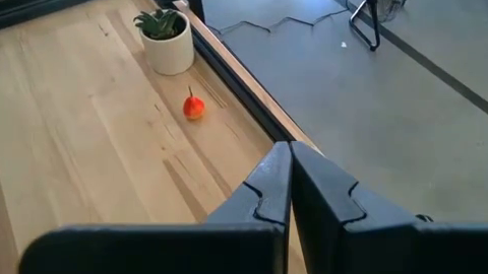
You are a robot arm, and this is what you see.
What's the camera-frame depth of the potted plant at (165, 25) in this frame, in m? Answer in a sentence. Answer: The range from the camera to the potted plant at (165, 25) is 0.491 metres.
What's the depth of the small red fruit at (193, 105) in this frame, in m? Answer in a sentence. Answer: The range from the camera to the small red fruit at (193, 105) is 0.466 metres.
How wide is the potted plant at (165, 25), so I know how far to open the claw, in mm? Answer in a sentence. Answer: The physical width of the potted plant at (165, 25) comes out to 70 millimetres.
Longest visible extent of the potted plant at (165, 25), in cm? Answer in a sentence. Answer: In the real world, the longest dimension of the potted plant at (165, 25) is about 10.2 centimetres.
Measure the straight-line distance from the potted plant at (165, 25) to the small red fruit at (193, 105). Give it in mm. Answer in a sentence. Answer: A straight line from the potted plant at (165, 25) to the small red fruit at (193, 105) would be 130 millimetres long.
